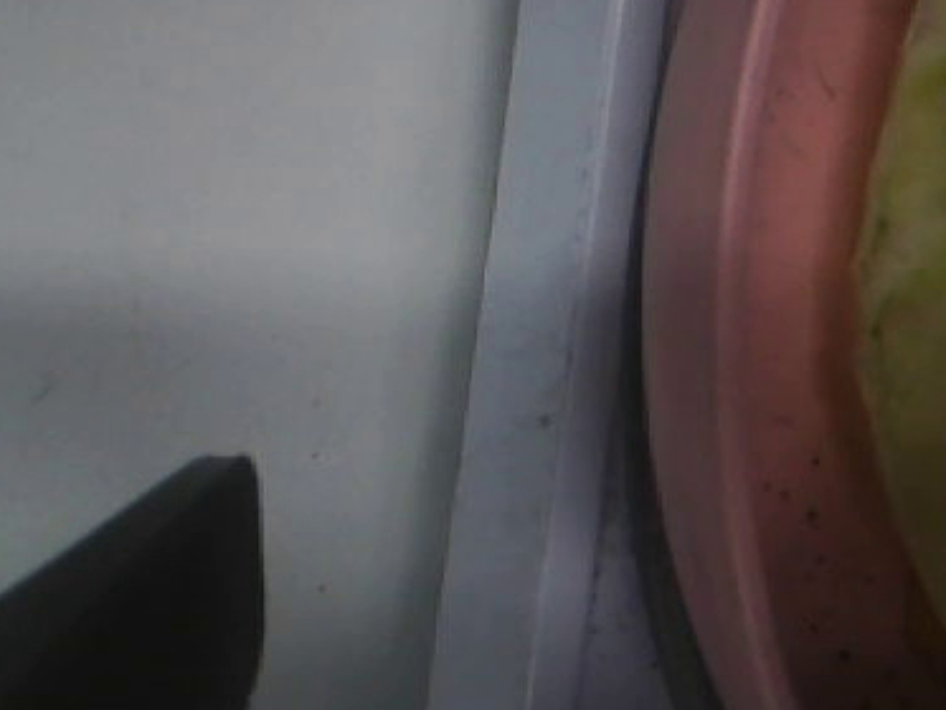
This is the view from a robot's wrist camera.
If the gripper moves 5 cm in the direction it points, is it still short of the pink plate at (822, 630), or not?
Nope.
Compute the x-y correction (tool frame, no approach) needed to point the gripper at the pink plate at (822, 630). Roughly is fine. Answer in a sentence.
To face the pink plate at (822, 630) head-on, the hand should translate 2 cm right and 3 cm down.
